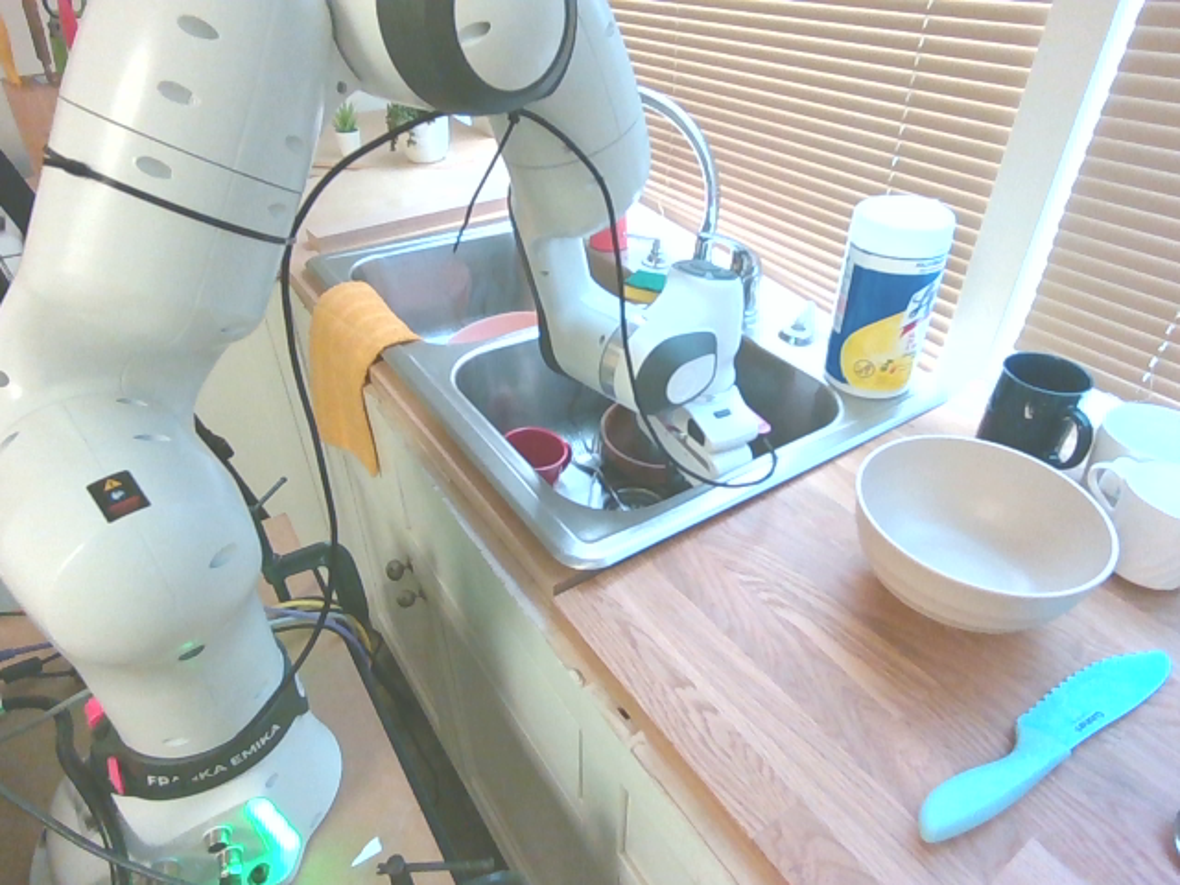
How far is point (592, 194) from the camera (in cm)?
51.3
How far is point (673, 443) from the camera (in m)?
0.857
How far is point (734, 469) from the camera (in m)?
0.771
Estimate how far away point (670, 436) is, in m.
0.861
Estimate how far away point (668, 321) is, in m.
0.684
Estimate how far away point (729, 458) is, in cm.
76.8
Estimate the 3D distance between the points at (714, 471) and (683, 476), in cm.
10.6
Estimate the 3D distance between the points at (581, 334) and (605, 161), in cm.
23.3
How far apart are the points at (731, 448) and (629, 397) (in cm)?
14.2
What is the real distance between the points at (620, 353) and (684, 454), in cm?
20.0
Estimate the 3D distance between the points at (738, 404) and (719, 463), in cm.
7.0
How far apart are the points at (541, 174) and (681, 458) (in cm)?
42.3
